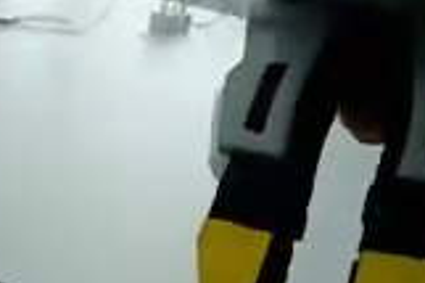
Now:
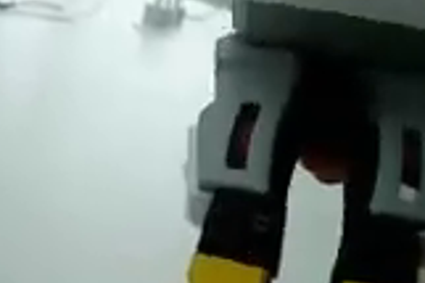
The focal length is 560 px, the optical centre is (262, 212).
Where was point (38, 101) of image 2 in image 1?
[49, 113]
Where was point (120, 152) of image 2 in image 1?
[135, 158]
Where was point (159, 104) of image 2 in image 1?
[170, 107]
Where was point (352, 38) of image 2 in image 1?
[387, 4]
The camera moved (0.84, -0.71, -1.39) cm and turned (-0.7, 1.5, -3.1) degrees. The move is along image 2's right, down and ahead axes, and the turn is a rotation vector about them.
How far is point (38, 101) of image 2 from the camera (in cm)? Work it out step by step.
Match in image 1: (49, 113)
Lens distortion: too large to triangulate
Depth ≈ 71.1 cm
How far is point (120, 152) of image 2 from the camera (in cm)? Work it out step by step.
Match in image 1: (135, 158)
Lens distortion: too large to triangulate
Depth ≈ 65.9 cm
